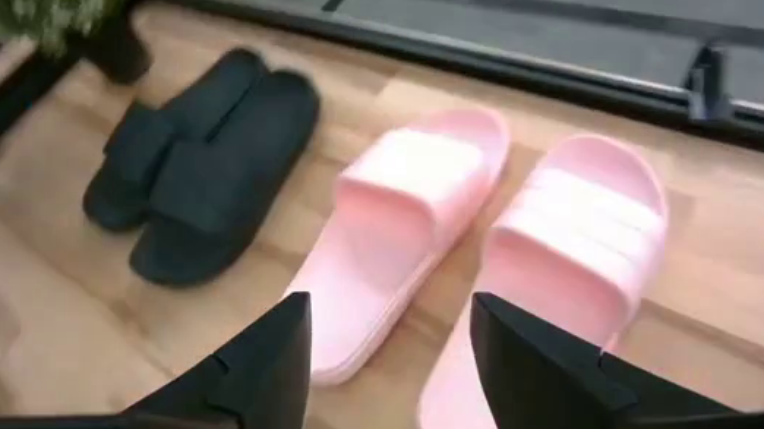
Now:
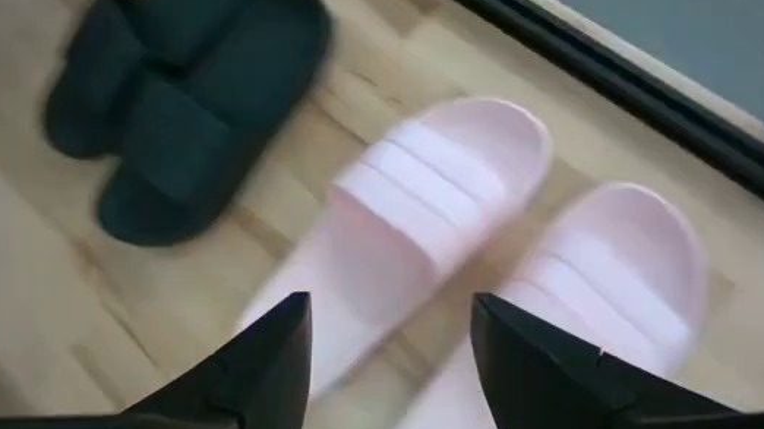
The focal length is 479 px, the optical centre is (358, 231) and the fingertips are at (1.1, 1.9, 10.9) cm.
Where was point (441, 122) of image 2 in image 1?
[419, 128]
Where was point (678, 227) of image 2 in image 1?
[625, 153]
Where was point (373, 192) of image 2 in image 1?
[376, 172]
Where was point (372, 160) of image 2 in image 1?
[371, 154]
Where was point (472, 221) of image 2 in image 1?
[461, 177]
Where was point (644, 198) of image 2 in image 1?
[593, 141]
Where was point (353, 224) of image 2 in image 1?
[361, 211]
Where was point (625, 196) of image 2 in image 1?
[579, 143]
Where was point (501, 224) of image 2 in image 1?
[487, 185]
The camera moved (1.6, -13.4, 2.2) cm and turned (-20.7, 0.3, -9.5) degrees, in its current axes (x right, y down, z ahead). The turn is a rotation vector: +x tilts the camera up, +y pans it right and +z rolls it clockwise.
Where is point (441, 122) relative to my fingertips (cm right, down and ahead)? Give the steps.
In image 1: (419, 128)
Lens distortion: small
Without the rotation = (419, 128) rotated by (20.7, -0.3, 9.5) degrees = (461, -63)
Disparity in y = -63 - 122 = -185 px
Pixels from centre = -63 - 231 = -294 px
Depth = (focal length * move down - pixels from centre * move ahead) / disparity = (479 * (-13.4) - (-294) * 2.2) / (-185) = (-6418.6 - (-646.8)) / (-185) = -5771.8 / (-185) = 31.2 cm
Right of the camera = (x - centre x) * depth / focal length = (441 - 358) * 31.2 / 479 = 5.4 cm
Down from the camera = (y - centre y) * depth / focal length = (122 - 231) * 31.2 / 479 = -7.1 cm
Offset = (right, down, depth) - fingertips = (5.4, -7.1, 31.2) - (1.1, 1.9, 10.9) = (4.3, -9.0, 20.3) cm
Would closing now pinch that exact spot? no
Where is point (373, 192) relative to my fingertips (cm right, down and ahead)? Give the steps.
In image 1: (376, 172)
Lens distortion: small
Without the rotation = (376, 172) rotated by (20.7, -0.3, 9.5) degrees = (402, -15)
Disparity in y = -15 - 192 = -207 px
Pixels from centre = -15 - 231 = -246 px
Depth = (focal length * move down - pixels from centre * move ahead) / disparity = (479 * (-13.4) - (-246) * 2.2) / (-207) = (-6418.6 - (-541.2)) / (-207) = -5877.4 / (-207) = 28.4 cm
Right of the camera = (x - centre x) * depth / focal length = (373 - 358) * 28.4 / 479 = 0.9 cm
Down from the camera = (y - centre y) * depth / focal length = (192 - 231) * 28.4 / 479 = -2.3 cm
Offset = (right, down, depth) - fingertips = (0.9, -2.3, 28.4) - (1.1, 1.9, 10.9) = (-0.2, -4.2, 17.5) cm
Would closing now pinch that exact spot? no
